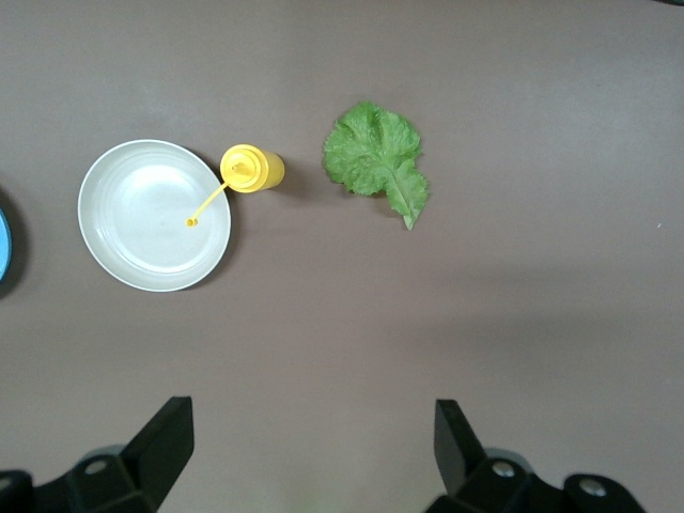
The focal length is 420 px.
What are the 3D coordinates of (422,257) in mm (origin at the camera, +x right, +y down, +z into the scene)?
(107, -2, 571)

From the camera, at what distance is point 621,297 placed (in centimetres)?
58.2

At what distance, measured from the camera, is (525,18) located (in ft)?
1.685

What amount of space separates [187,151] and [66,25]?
0.221 metres

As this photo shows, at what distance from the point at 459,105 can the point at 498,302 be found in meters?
0.275

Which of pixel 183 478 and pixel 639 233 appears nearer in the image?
pixel 639 233

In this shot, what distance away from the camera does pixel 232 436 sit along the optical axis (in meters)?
0.625

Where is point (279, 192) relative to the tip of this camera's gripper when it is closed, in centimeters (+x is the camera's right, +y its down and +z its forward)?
(-7.7, -14.7, 39.1)

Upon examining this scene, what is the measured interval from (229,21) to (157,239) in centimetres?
29.6

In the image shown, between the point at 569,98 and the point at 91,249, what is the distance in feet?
2.150

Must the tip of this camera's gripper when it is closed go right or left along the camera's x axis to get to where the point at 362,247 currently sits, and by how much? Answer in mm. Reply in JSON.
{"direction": "right", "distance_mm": 36}

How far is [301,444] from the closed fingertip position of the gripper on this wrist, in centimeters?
51.7

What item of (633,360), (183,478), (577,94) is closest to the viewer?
(577,94)

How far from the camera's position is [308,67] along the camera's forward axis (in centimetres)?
52.5

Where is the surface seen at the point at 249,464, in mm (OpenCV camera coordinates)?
(-147, 318, 634)

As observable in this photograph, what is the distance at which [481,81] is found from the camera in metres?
0.528

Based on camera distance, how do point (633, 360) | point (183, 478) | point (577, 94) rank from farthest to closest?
point (183, 478), point (633, 360), point (577, 94)

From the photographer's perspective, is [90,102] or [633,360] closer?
[90,102]

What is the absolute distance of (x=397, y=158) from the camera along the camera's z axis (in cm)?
53.4

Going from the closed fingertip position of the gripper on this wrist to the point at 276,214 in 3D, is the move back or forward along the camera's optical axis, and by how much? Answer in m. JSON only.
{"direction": "forward", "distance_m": 0.397}

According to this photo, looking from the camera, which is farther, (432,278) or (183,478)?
(183,478)

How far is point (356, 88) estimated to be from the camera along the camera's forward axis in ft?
1.738

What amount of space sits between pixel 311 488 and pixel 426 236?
0.430 meters

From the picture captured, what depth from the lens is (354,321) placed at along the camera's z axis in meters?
0.589

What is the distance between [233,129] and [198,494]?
555mm

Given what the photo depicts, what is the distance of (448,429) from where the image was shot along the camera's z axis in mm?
127

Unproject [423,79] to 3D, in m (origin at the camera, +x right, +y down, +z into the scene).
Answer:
(0.101, -0.229, 0.528)
